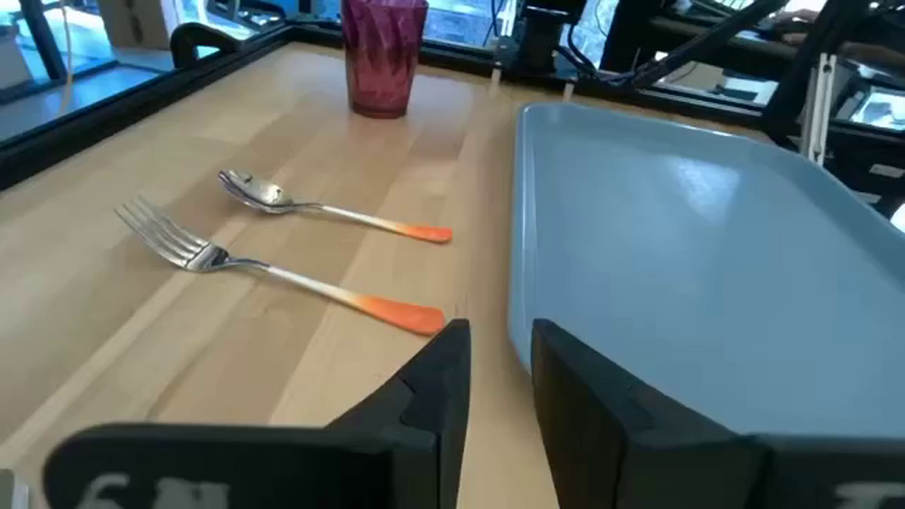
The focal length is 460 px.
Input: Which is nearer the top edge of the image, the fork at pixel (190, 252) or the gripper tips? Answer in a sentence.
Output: The fork at pixel (190, 252) is nearer the top of the image than the gripper tips.
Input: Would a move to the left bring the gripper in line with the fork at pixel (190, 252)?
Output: yes
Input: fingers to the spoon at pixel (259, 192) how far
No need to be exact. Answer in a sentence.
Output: Measured from the fingertips, the spoon at pixel (259, 192) is 27 centimetres away.
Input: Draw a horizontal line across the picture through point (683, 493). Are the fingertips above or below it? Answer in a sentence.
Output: The fingertips appear above point (683, 493) in the picture.
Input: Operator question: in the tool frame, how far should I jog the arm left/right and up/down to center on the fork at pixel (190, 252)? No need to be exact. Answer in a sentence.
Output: The sideways and vertical offset from the gripper's axis to the fork at pixel (190, 252) is 17 centimetres left and 4 centimetres down.
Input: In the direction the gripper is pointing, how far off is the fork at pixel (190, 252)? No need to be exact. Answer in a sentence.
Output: The fingertips would draw level with the fork at pixel (190, 252) after a forward move of 17 centimetres.
